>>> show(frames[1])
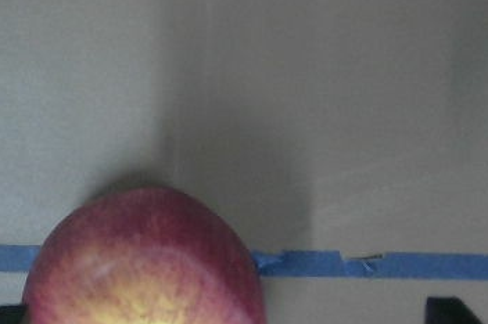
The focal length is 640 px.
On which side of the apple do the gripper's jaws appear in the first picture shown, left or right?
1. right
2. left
1. right

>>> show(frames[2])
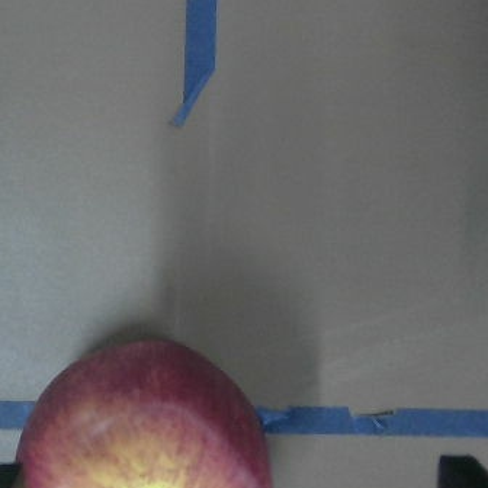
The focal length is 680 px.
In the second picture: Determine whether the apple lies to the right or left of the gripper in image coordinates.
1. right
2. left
2. left

